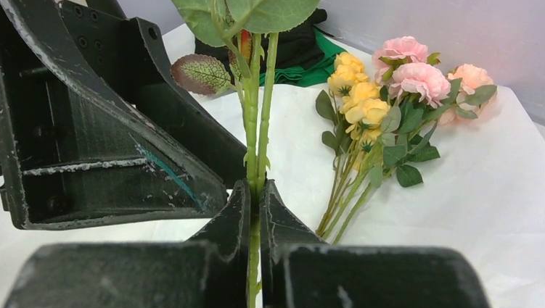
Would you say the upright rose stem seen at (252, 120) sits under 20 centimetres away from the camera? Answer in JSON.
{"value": true}

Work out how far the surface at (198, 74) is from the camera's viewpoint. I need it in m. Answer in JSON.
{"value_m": 0.137}

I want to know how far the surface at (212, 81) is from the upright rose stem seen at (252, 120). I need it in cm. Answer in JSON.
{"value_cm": 2.5}

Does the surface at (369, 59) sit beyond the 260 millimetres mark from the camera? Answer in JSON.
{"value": true}

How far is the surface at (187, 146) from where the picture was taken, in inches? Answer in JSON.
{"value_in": 6.6}

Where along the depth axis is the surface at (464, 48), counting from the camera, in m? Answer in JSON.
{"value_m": 0.491}

